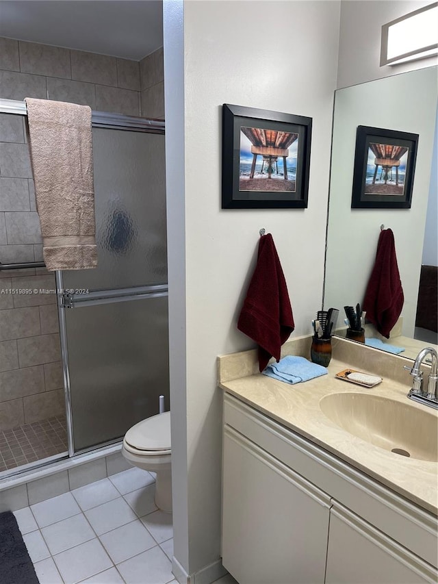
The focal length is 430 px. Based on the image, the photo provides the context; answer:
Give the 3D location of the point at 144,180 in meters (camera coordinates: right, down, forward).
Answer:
(-0.42, -0.62, 2.41)

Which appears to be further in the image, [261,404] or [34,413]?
[34,413]

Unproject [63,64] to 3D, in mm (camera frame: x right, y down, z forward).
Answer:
(-1006, -1479, 2797)

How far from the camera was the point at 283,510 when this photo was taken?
1431 mm

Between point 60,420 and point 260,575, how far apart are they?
6.37ft

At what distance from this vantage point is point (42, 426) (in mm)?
2947

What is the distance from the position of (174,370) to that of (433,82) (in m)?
1.38

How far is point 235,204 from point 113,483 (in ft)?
5.87

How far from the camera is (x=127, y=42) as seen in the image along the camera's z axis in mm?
2682

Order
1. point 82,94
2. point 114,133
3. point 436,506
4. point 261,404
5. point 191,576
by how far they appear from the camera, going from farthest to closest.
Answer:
point 82,94 > point 114,133 > point 191,576 > point 261,404 > point 436,506

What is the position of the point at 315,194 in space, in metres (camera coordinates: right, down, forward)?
(0.42, -0.42, 1.85)

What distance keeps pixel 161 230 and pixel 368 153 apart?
4.07 ft

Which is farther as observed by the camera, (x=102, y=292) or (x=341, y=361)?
(x=102, y=292)

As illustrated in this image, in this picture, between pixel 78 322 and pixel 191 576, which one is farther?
pixel 78 322

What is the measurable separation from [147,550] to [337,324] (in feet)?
4.45

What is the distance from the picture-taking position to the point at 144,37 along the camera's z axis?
261 cm

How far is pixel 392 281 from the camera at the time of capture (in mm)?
1724

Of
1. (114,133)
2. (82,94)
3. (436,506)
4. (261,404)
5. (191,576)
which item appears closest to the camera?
(436,506)

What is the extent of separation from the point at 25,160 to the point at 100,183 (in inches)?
34.0

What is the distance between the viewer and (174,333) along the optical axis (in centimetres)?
166

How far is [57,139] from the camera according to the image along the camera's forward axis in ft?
6.59

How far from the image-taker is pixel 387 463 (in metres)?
1.14

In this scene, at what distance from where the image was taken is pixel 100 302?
7.80ft
